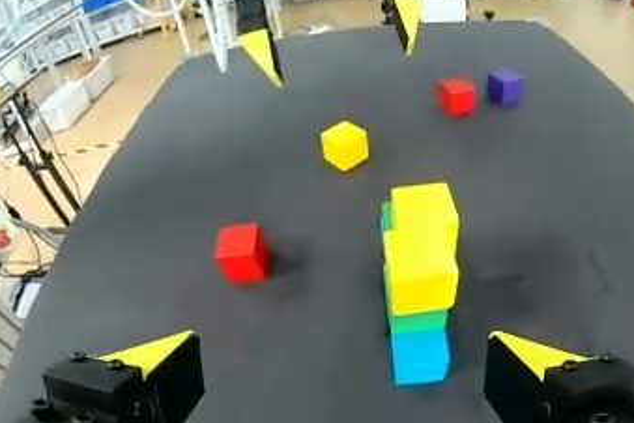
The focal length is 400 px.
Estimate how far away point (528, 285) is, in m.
0.255
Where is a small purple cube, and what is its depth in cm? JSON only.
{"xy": [505, 83], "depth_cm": 40.8}
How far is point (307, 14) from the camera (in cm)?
333.7
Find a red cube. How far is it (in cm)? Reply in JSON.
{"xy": [244, 255], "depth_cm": 26.6}
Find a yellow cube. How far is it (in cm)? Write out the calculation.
Position in the image: (343, 143)
Edges: (345, 122), (345, 171)
Size in the image = 171 - 122 = 49 px
True size: about 4.6 cm
Depth = focal length * true size / size in the image = 400 * 4.6 / 49 = 37.6 cm
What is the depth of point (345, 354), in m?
0.235
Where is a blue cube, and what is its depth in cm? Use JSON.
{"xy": [417, 352], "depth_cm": 20.1}
